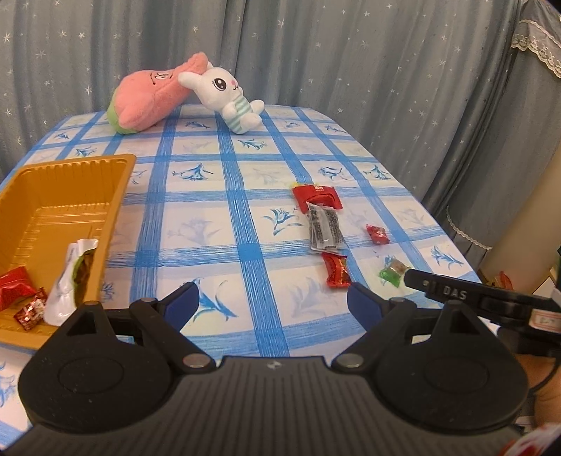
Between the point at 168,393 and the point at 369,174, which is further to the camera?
the point at 369,174

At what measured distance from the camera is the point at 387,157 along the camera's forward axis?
1093 mm

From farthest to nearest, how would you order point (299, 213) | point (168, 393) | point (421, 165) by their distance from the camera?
point (421, 165) → point (299, 213) → point (168, 393)

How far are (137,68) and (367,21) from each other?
729mm

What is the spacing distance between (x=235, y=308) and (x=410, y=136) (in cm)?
108.9

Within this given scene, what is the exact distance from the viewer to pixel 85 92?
549 millimetres

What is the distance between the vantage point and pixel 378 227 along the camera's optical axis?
1.137ft

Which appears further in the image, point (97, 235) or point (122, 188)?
point (97, 235)

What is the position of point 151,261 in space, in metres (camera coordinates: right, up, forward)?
(-0.135, -0.044, 0.268)

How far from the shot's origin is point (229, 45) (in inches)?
23.47

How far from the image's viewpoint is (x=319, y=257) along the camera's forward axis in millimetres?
312

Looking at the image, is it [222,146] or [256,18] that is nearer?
[222,146]

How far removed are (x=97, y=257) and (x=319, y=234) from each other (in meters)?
0.244

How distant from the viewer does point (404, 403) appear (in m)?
0.041

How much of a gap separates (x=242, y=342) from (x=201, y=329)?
4.0 centimetres

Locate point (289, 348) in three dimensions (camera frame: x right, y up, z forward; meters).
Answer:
(0.015, -0.116, 0.221)

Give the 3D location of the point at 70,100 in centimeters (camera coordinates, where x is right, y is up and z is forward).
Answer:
(-61.4, 36.8, 54.9)

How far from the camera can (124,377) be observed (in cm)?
4.8

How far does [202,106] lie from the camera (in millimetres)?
661

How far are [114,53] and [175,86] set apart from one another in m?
0.326

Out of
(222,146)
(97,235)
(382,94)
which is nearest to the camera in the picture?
(97,235)

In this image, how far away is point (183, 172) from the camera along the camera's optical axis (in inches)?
15.66

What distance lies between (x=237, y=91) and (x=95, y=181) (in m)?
0.335
